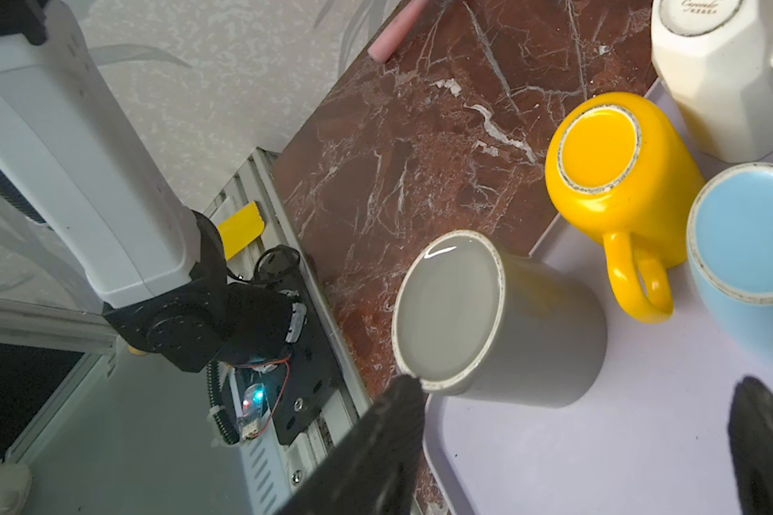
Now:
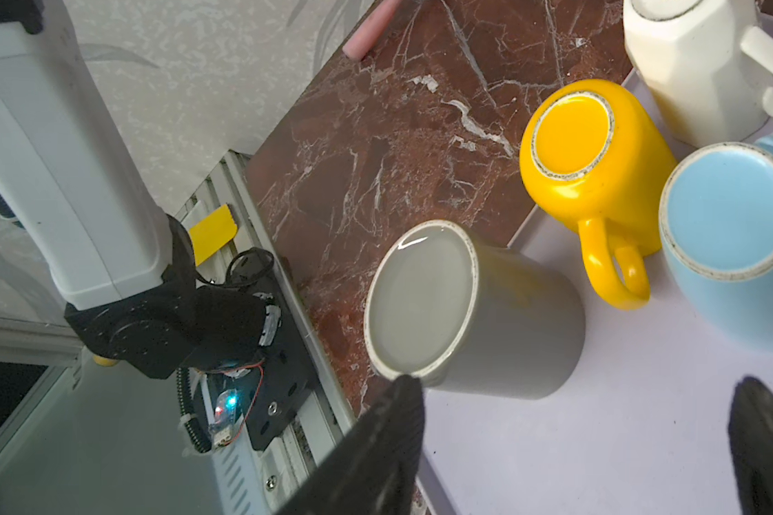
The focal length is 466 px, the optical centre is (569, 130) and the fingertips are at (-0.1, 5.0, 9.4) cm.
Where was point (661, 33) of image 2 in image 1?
[690, 49]
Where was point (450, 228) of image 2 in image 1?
[478, 239]
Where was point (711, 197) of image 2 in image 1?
[741, 218]
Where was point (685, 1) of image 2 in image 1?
[715, 16]
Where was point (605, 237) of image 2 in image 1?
[630, 251]
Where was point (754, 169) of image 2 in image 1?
out of view
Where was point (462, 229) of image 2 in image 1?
[489, 240]
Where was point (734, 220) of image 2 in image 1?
[763, 243]
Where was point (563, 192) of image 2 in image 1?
[589, 205]
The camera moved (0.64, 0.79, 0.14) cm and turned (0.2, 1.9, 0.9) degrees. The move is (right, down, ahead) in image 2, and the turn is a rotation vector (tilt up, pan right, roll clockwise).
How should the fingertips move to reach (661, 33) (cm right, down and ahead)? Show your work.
Match in image 1: (690, 49)
Lens distortion: small, but non-square pixels can throw off triangulation
Depth by eye ≈ 24.5 cm
Right of the camera ≈ 4.9 cm
Down from the camera ≈ -4.8 cm
From the fingertips = (right, down, depth) − fingertips = (4.9, -4.8, 24.5) − (-0.1, 5.0, 9.4) = (5.0, -9.8, 15.1) cm
Would closing now pinch that exact spot? no
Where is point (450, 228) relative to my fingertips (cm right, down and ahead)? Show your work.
Match in image 1: (478, 239)
Lens distortion: small, but non-square pixels can throw off triangulation
Depth by eye ≈ 24.7 cm
Right of the camera ≈ -6.3 cm
Down from the camera ≈ 4.8 cm
From the fingertips = (right, down, depth) − fingertips = (-6.3, 4.8, 24.7) − (-0.1, 5.0, 9.4) = (-6.2, -0.2, 15.3) cm
Would closing now pinch that exact spot? no
